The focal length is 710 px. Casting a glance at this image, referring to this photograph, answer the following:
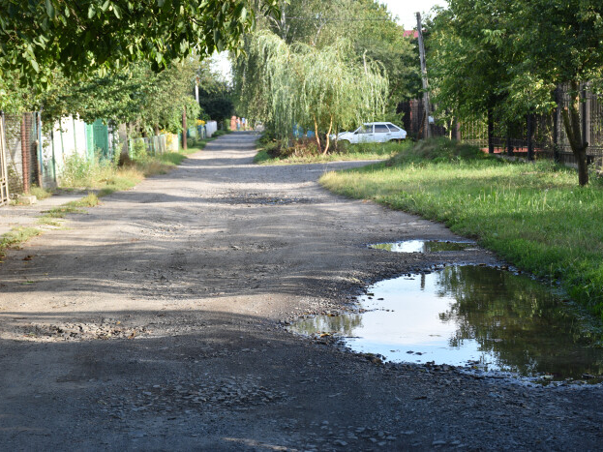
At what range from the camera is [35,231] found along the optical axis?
12.6m

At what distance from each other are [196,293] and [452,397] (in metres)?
3.88

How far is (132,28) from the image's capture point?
8.30 m

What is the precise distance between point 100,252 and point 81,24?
3636mm

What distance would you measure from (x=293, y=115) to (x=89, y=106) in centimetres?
1427

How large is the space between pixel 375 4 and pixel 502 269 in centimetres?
7268

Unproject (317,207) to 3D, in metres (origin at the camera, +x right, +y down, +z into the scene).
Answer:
(0.37, -0.42, 16.15)

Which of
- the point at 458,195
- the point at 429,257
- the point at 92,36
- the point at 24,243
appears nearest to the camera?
the point at 92,36

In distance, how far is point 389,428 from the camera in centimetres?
411

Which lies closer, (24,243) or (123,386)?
(123,386)

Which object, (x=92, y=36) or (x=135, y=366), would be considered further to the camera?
(x=92, y=36)

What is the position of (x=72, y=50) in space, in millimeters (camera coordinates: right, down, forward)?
(-2645, -2020, 8234)

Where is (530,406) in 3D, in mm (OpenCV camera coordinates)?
(1430, 1128, 4410)

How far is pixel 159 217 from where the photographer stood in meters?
14.9

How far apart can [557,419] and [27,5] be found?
5.71 meters

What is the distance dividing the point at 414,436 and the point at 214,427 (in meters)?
1.15

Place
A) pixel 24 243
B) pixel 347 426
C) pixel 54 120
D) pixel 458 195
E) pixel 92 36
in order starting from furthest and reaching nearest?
pixel 54 120, pixel 458 195, pixel 24 243, pixel 92 36, pixel 347 426

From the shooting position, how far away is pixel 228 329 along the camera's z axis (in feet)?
20.4

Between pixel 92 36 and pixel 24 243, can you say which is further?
pixel 24 243

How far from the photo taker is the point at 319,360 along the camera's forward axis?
5.42 metres

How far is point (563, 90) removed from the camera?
60.4 feet

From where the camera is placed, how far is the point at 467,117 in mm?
25604

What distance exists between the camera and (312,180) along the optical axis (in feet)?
80.0
